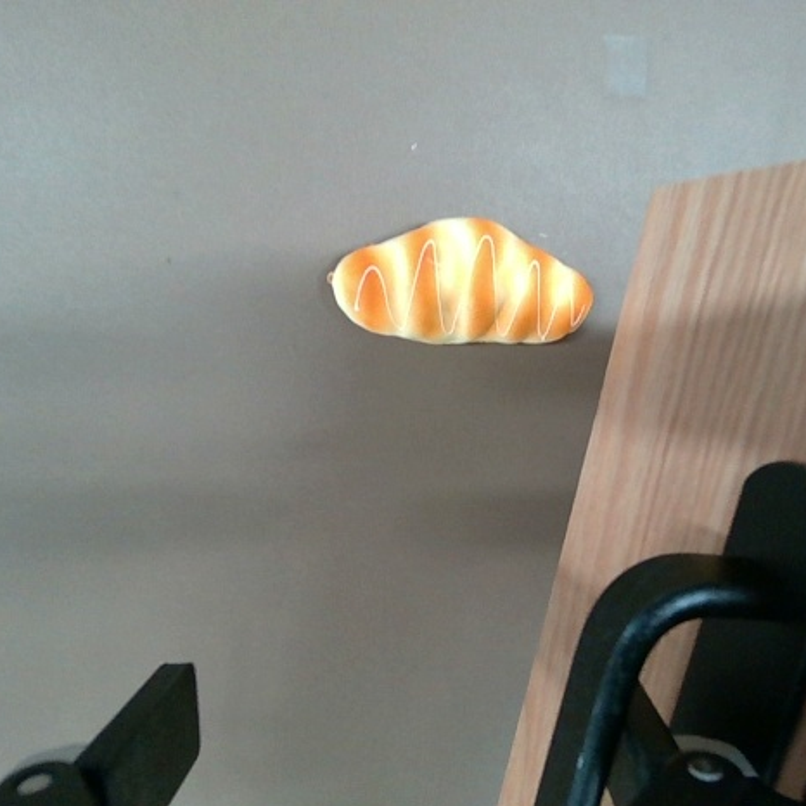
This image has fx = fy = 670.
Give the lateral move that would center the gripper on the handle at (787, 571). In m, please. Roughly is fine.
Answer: 0.08 m to the right
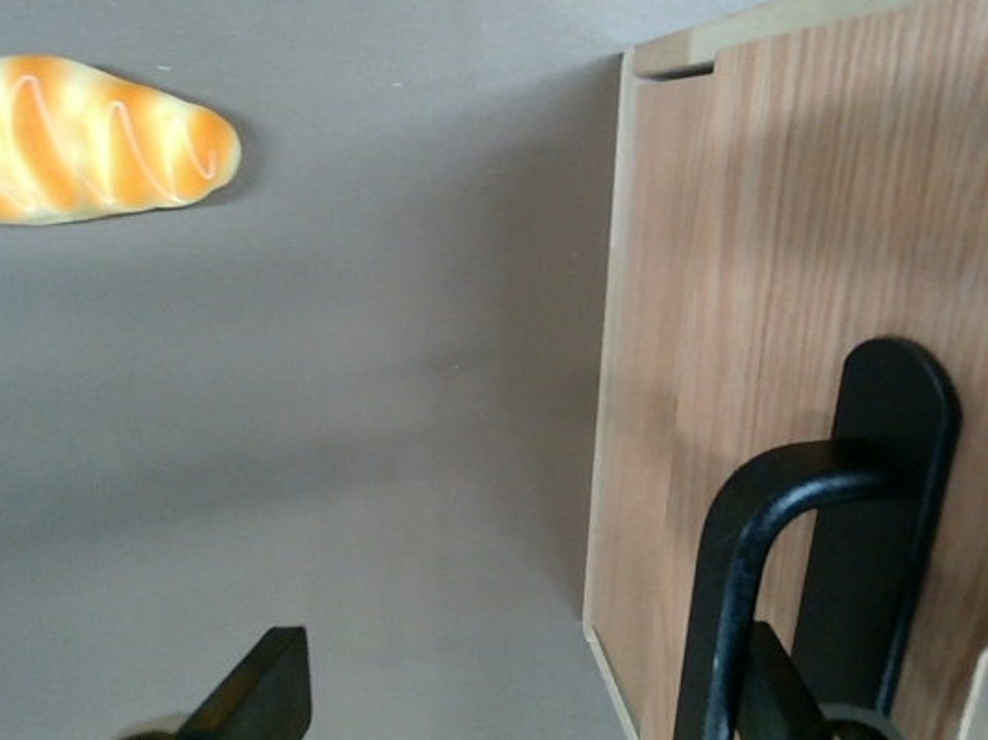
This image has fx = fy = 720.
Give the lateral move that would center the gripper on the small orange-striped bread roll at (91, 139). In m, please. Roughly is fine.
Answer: 0.17 m to the left
